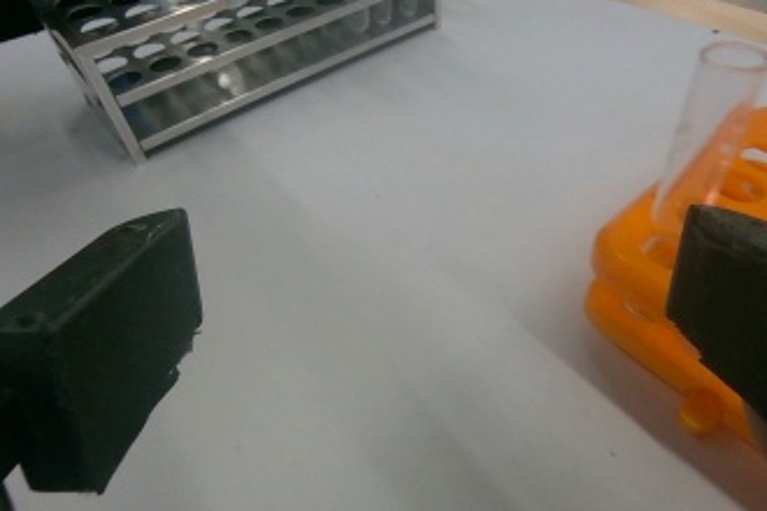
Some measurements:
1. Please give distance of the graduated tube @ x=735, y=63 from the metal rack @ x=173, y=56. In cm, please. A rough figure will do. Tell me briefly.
approx 28 centimeters
